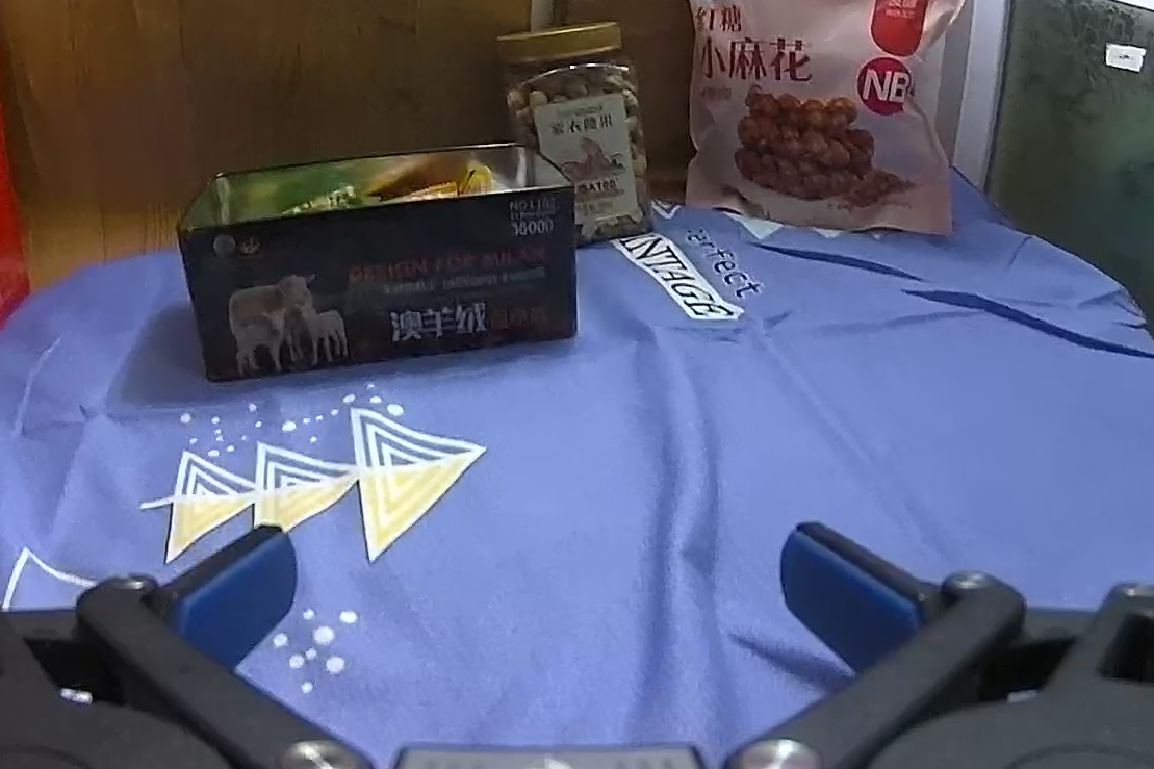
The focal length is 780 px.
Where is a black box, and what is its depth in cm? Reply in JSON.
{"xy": [421, 253], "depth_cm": 37.4}
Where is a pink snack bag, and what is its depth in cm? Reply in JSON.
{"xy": [815, 42], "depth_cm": 50.0}
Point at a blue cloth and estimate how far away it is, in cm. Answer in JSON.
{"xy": [965, 399], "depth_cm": 35.4}
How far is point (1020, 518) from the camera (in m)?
0.277
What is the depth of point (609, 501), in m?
0.296
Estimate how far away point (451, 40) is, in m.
0.545
